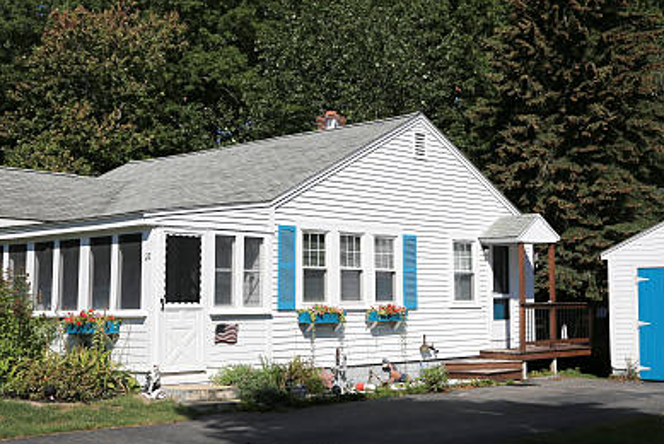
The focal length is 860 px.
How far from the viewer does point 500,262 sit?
22191 mm

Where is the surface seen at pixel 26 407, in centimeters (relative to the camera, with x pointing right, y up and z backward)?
(-474, -289, -1384)

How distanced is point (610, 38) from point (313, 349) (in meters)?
14.4

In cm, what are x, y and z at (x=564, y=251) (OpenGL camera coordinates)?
(687, -89, -2497)

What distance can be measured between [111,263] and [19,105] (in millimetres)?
27051

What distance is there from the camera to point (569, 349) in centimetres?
2155

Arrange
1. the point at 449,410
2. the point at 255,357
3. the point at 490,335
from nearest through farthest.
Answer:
the point at 449,410
the point at 255,357
the point at 490,335

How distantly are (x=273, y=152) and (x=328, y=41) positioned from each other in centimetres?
1453

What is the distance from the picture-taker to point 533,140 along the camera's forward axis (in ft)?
83.8

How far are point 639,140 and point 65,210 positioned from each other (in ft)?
53.9

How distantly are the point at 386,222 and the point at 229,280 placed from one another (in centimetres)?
433

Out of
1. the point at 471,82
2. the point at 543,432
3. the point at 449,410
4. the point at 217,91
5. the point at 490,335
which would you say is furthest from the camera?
the point at 217,91

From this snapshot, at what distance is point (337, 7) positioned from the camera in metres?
36.1

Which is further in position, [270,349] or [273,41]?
[273,41]

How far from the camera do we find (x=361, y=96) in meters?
33.6

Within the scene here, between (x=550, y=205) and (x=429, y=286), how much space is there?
269 inches

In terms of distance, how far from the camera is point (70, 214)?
20555mm

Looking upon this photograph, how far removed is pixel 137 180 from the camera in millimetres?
24143

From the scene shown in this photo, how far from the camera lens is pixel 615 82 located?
82.6 ft

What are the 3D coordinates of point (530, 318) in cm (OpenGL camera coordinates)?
(510, -249, -2182)

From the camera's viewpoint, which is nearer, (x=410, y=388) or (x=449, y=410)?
(x=449, y=410)

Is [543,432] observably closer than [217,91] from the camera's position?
Yes

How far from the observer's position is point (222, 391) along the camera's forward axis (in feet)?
49.7
